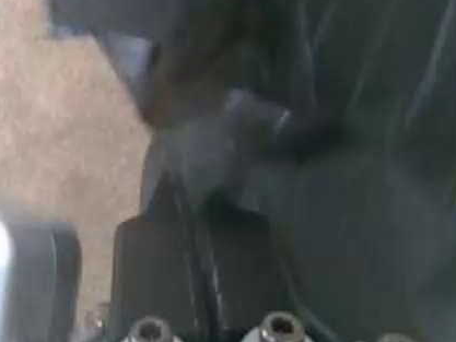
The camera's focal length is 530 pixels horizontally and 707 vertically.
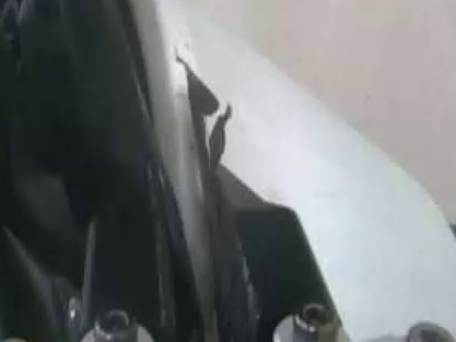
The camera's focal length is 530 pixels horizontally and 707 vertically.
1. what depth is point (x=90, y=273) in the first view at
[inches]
20.9
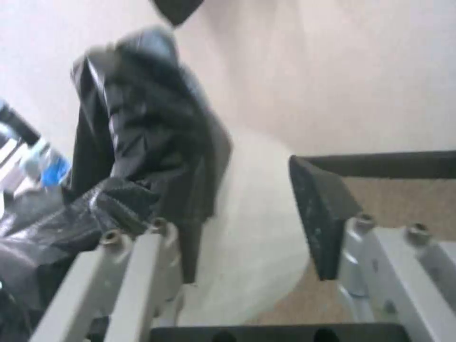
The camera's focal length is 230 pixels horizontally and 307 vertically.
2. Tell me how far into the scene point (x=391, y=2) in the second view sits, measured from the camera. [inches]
20.3
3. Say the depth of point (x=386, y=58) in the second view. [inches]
21.5
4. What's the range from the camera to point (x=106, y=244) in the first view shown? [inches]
21.3
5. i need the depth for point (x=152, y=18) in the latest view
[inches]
19.6
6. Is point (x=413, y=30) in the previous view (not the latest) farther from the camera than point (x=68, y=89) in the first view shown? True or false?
False
